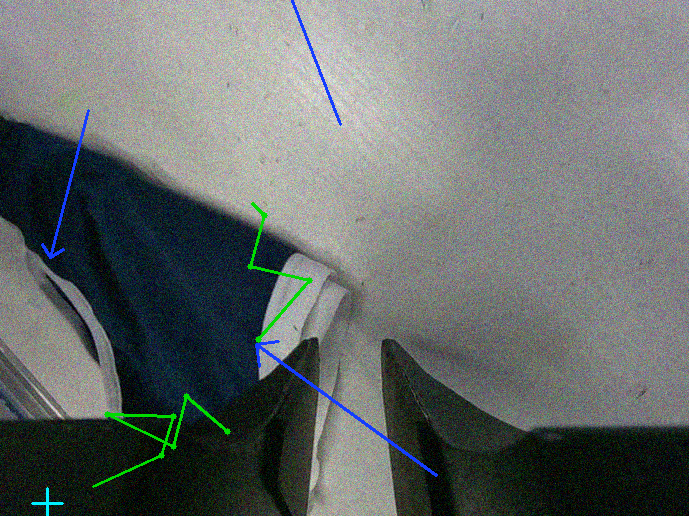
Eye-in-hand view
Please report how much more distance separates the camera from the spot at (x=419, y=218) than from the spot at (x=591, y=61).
about 35 millimetres
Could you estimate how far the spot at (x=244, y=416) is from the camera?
about 80 millimetres
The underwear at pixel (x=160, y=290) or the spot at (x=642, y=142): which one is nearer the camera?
the spot at (x=642, y=142)
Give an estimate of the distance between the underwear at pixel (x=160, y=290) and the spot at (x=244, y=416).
about 140 millimetres
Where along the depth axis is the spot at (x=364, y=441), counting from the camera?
about 189 millimetres
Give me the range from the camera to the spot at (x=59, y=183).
about 205 millimetres
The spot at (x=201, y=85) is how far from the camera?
about 159 millimetres
